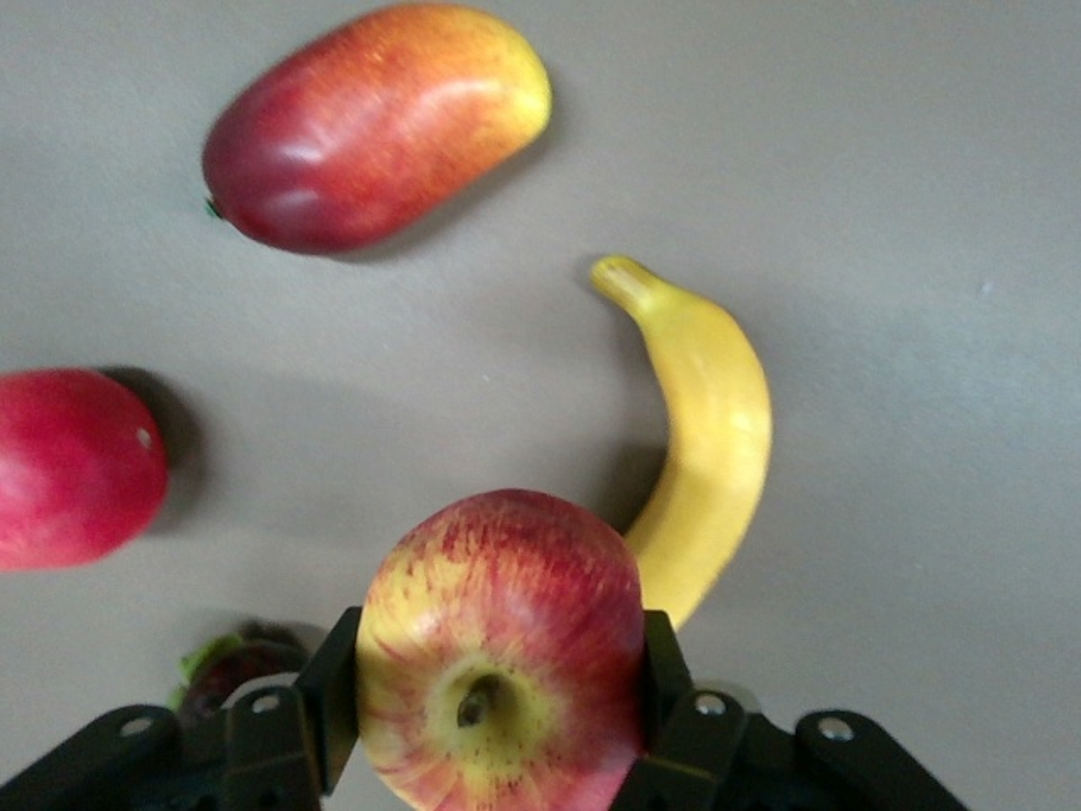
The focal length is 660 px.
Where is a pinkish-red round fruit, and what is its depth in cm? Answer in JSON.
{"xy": [68, 465], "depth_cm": 21.7}
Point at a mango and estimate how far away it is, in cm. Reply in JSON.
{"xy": [374, 127], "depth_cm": 20.2}
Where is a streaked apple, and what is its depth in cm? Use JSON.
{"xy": [499, 592], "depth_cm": 12.8}
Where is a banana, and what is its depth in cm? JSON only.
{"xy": [708, 440], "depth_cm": 24.0}
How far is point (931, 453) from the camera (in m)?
0.283
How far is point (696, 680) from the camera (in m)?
0.303
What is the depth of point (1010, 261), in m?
0.267
